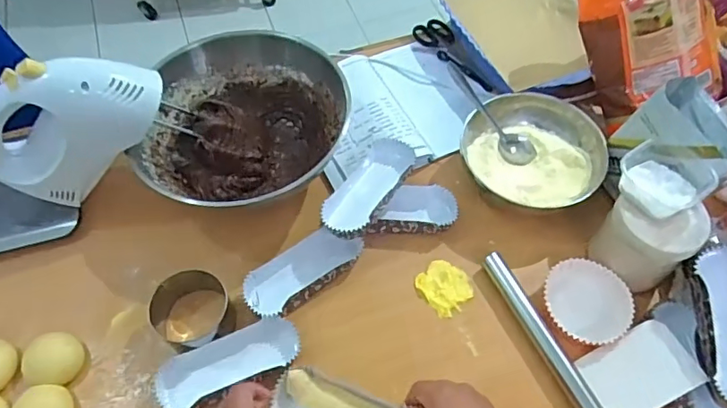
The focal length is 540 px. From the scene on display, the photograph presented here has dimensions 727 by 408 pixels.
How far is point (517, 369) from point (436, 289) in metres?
0.12

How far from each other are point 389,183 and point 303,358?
221mm

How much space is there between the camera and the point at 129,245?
64.8cm

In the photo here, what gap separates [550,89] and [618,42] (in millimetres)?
95

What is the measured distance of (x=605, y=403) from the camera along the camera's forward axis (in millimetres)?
549

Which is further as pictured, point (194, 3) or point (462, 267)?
point (194, 3)

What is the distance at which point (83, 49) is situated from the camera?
1.83 m

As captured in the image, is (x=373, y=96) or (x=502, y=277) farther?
(x=373, y=96)

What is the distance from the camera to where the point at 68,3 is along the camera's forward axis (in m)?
2.01

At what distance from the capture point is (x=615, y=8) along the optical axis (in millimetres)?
644

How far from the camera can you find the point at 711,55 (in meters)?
0.69

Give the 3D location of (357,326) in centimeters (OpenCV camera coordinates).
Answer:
(-0.7, 13.8, 60.7)

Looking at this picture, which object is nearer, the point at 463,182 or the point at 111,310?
the point at 111,310

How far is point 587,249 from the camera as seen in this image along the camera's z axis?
0.64 meters

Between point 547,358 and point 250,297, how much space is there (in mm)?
326

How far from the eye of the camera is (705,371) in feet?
1.73

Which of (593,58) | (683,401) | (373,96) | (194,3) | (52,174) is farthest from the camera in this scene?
(194,3)

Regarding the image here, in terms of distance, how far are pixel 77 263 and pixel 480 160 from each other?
505mm

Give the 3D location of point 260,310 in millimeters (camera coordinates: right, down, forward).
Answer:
(-116, 121, 609)

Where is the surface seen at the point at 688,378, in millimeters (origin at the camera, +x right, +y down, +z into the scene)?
(320, 172, 531)

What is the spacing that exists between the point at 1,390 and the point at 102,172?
0.825 ft

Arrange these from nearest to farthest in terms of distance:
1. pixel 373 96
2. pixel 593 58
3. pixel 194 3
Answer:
pixel 593 58
pixel 373 96
pixel 194 3

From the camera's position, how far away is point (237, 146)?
26.53 inches
